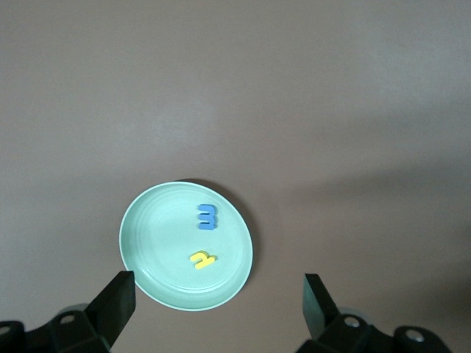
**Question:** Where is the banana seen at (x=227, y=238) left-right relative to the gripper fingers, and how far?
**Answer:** I can't tell, because I don't see any banana.

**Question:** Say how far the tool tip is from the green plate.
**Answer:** approx. 304 millimetres

